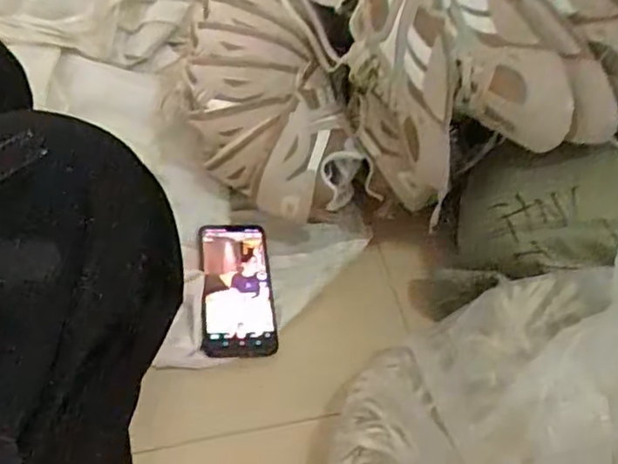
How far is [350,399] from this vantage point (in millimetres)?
595

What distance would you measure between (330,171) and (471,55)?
206mm

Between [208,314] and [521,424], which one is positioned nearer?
[521,424]

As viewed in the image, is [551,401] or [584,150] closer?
[551,401]

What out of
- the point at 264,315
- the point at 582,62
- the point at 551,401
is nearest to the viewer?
the point at 551,401

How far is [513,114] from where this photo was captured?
0.580 metres

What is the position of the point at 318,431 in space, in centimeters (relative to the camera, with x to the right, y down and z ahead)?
(0.9, 19.3, 61.7)

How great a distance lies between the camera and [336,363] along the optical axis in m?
0.657

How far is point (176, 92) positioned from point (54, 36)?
216 mm

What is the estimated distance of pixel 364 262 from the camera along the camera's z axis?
0.719 meters

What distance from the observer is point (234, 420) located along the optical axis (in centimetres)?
61.8

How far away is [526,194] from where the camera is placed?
62.2 centimetres

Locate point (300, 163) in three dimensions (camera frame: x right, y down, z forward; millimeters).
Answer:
(-9, -72, 672)

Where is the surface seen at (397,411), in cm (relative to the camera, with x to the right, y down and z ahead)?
(7.7, 15.6, 55.5)

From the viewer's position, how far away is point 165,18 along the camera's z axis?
92.0 centimetres

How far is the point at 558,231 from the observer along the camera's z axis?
23.04 inches

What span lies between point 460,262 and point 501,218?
0.064 m

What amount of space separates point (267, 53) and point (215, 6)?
8.8 cm

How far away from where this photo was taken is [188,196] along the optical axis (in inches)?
29.74

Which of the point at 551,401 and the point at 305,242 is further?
the point at 305,242

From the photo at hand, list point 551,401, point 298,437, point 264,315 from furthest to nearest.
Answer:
point 264,315 > point 298,437 > point 551,401

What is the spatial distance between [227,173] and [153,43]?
1.074ft

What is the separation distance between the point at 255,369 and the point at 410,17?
37.7 centimetres
